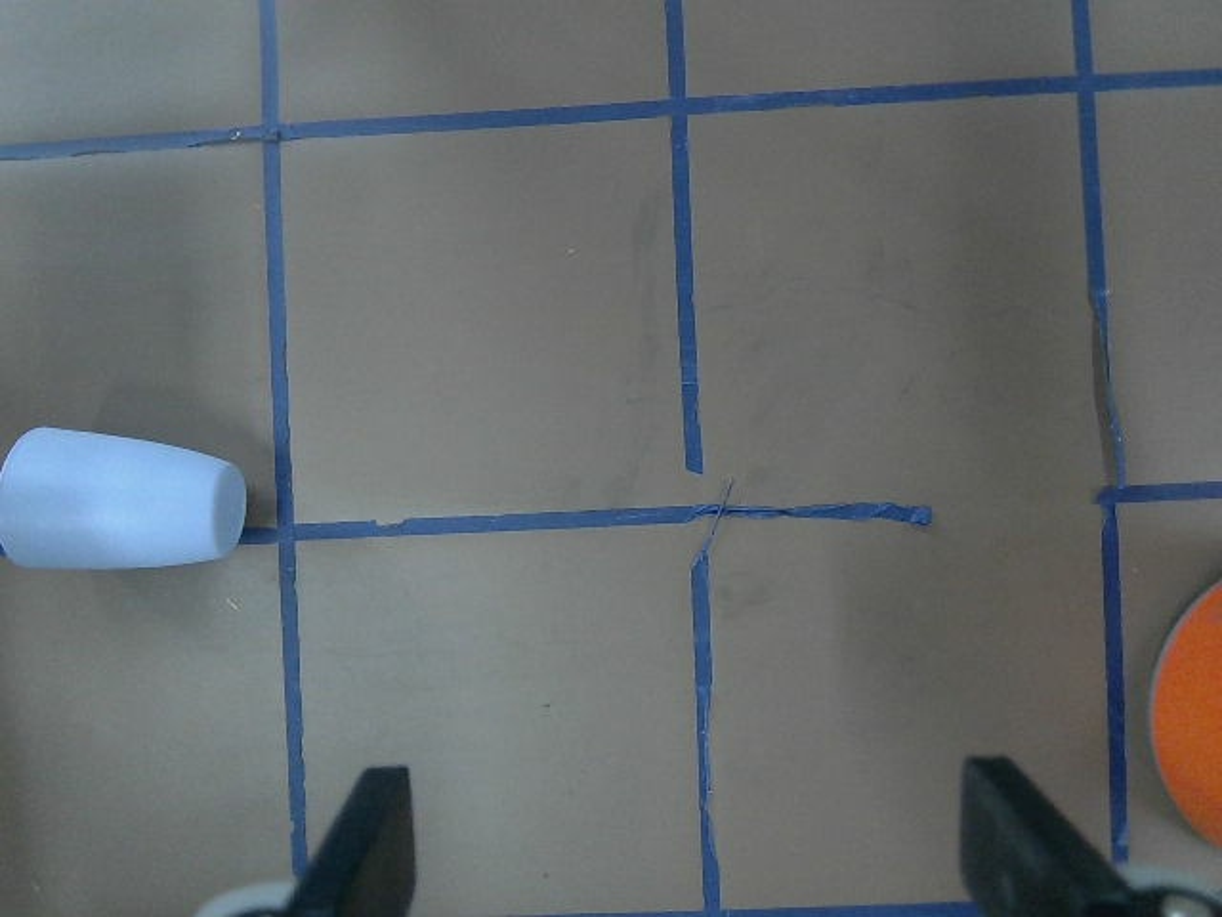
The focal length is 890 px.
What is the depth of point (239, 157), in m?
0.52
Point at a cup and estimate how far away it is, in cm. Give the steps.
Location: (90, 501)
Opposite edges: (123, 438), (123, 568)
Apparent size = 568 − 438 = 130 px
True size ≈ 7.0 cm
Distance = focal length × true size / apparent size = 890 × 7.0 / 130 = 47.9 cm
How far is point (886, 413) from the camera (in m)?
0.51
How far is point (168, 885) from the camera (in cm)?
53.0
